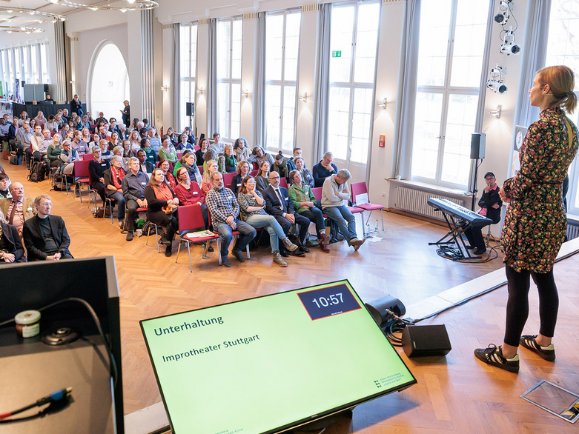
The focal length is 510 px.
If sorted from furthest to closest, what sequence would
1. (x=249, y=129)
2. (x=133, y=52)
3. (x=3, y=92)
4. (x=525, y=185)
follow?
(x=3, y=92), (x=133, y=52), (x=249, y=129), (x=525, y=185)

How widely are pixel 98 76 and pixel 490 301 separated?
69.0 ft

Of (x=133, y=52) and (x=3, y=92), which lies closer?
(x=133, y=52)

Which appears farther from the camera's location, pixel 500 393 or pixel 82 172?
pixel 82 172

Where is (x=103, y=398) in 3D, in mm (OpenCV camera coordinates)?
(-411, 402, 1162)

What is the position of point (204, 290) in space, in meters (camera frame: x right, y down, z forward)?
(-0.93, 0.82, 5.74)

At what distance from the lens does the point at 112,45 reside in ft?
67.7

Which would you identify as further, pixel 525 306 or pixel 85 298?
pixel 525 306

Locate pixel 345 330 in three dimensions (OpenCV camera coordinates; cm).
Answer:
(29, 58, 259)

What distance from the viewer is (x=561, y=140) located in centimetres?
247

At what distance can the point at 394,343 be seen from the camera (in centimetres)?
329

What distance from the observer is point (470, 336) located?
3.36 meters

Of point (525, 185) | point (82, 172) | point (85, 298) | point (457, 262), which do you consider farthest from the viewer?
point (82, 172)

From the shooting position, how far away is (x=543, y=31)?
297 inches

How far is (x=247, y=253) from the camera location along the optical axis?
6947 mm

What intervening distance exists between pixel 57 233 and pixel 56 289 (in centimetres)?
454

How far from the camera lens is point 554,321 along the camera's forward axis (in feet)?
9.41

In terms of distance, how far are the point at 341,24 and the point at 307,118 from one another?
7.12ft

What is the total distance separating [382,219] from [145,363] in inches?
238

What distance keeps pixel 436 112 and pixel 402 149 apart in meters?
0.93

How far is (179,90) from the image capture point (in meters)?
16.3

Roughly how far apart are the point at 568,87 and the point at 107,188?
24.4 ft

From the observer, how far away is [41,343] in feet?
4.26
